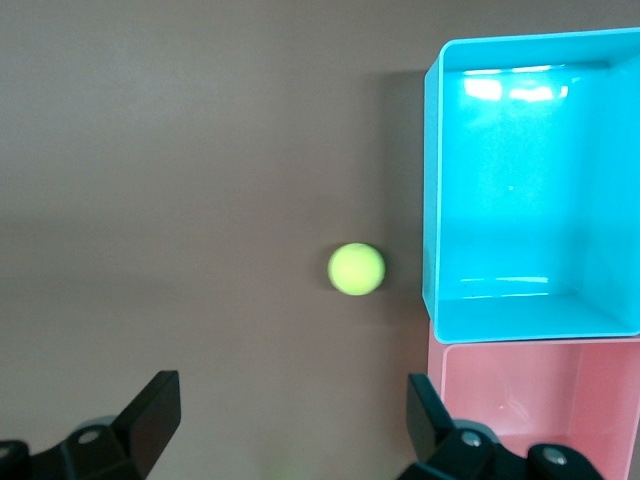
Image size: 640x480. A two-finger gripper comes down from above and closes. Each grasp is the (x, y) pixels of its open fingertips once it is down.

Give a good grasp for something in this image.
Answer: [[323, 274], [389, 259]]

